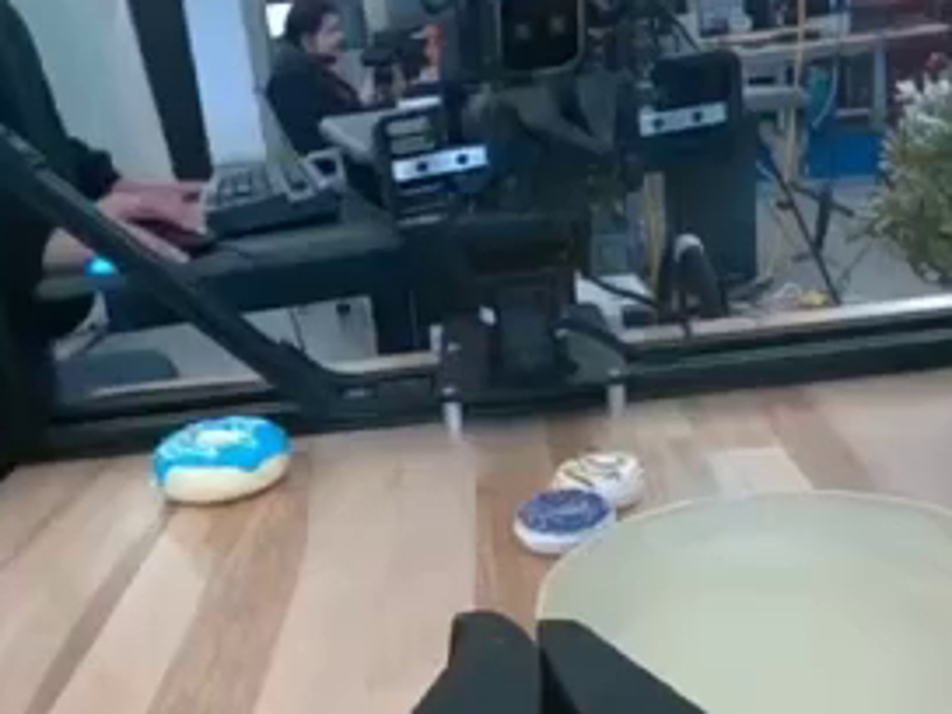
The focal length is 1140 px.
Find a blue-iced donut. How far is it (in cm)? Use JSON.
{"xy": [222, 460], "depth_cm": 67.3}
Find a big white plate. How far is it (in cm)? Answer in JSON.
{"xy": [852, 617], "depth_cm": 45.3}
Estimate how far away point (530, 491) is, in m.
0.631
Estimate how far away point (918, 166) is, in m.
0.580
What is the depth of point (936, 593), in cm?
45.5
